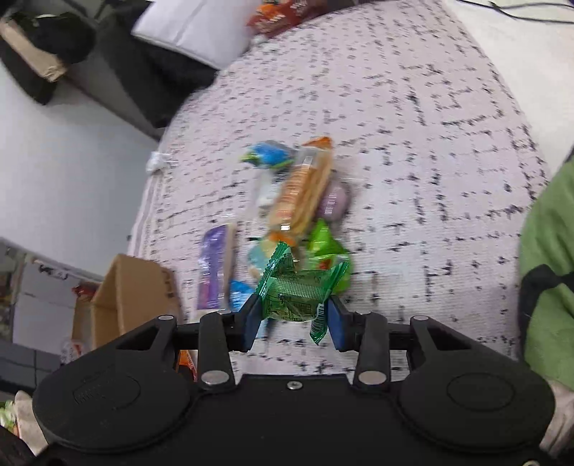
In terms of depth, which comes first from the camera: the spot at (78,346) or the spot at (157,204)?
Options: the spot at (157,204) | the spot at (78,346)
the spot at (157,204)
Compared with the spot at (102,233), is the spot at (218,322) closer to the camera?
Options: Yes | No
Yes
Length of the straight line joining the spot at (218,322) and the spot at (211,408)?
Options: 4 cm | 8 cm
4 cm
